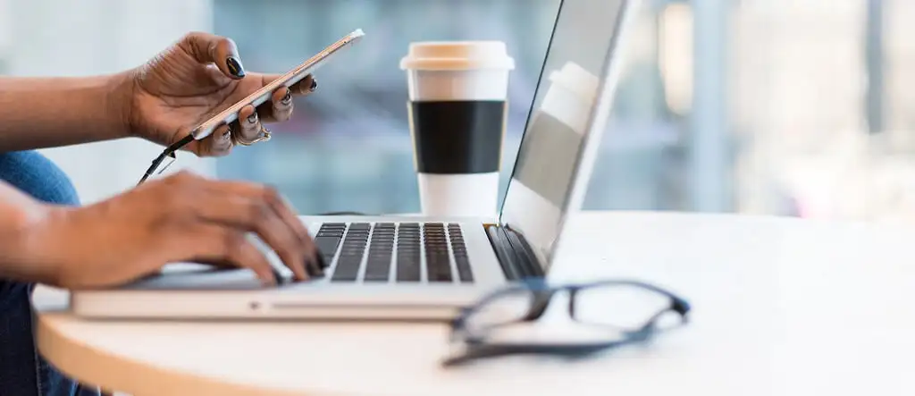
Question: I'm checking: the laptop keyboard near [393, 251] further than 100 centimeters from the camera?
Answer: No

Question: Say whether the disposable coffee cup near [457, 123] is located less than 200 centimeters from the camera that shot this.
Answer: Yes

Question: Tell me: point [232, 248] or the white plastic cup lid near [457, 55], which is nearer the camera?
Answer: point [232, 248]

Question: Depth to the eyeglasses near [578, 333], please. Give it in centimeters. Leave out the unit.
Answer: 72.1

Question: For the log: distance between the eyeglasses near [578, 333] and the laptop keyboard near [393, 251], in centimeters? Leave out the unit.
Answer: 16.8

